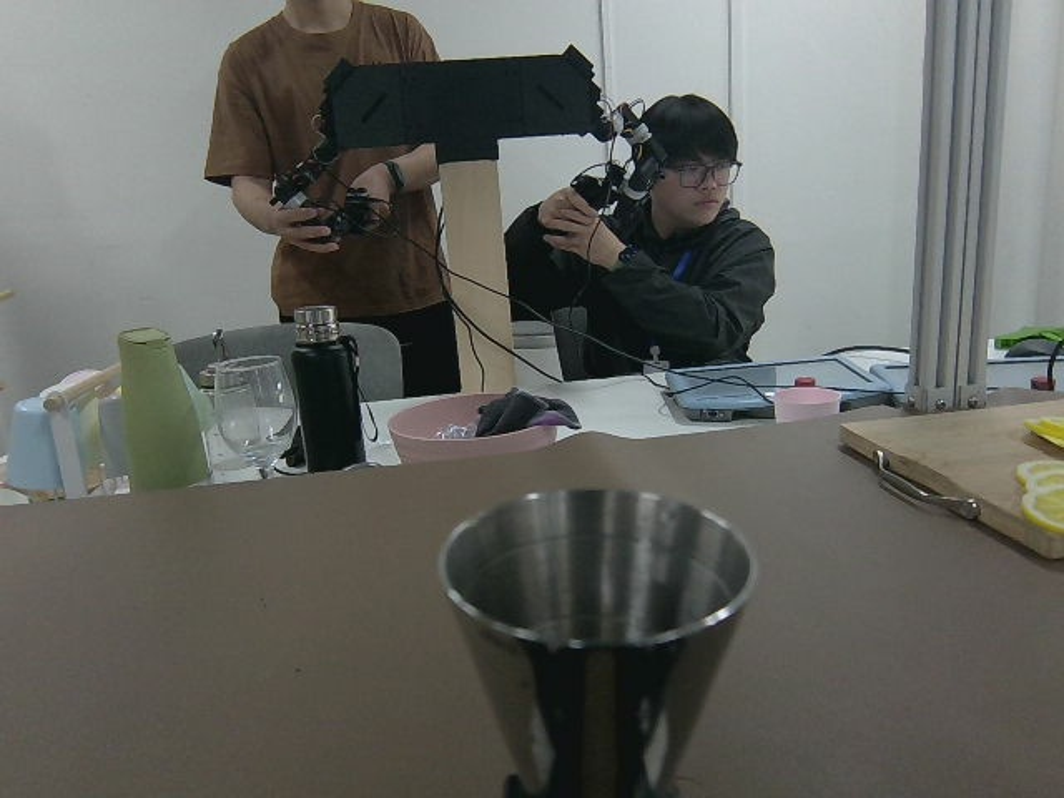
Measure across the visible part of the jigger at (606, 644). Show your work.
Physical size ≈ 6.0 cm
Endpoints: (467, 644), (727, 644)
Size in the image = 727 - 467 = 260 px
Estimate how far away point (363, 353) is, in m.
1.428
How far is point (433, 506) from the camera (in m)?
0.605
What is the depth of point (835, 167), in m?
2.724
